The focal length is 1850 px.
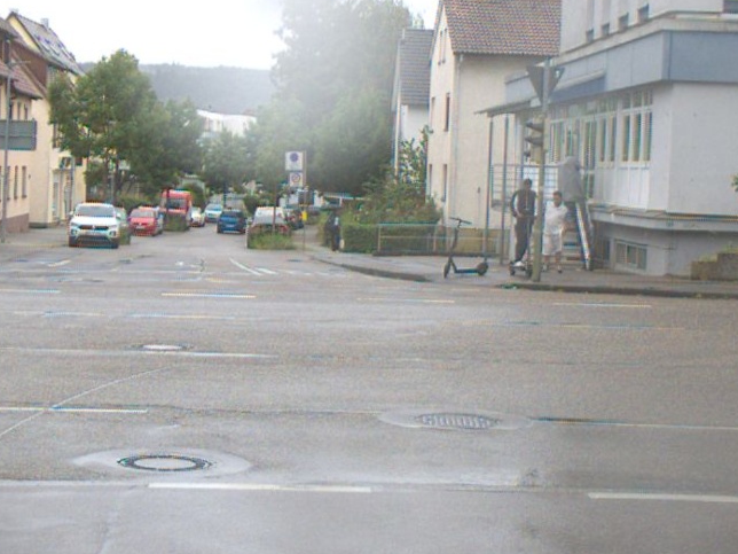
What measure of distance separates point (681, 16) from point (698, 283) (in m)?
6.76

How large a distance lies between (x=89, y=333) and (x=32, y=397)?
553 centimetres

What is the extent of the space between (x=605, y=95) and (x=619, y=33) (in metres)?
2.10

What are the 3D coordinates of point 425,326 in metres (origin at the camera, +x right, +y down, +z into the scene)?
(0.73, 0.61, 24.09)

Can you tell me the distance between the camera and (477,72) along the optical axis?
7496 centimetres

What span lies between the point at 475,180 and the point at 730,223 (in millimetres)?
37374

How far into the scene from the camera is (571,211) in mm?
40153

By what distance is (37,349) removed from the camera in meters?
20.6

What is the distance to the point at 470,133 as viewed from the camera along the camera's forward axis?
75042mm

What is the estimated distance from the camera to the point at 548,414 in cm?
1638

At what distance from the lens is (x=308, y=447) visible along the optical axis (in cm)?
1435

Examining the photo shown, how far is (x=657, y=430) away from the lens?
1590 cm

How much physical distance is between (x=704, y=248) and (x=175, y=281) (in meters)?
12.0

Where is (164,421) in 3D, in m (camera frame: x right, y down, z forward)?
(-1.72, 1.15, 15.40)

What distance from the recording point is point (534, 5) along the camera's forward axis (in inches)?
3090

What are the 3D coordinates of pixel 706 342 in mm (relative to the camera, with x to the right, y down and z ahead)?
(4178, 775, 23324)

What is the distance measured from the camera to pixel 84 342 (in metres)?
21.3
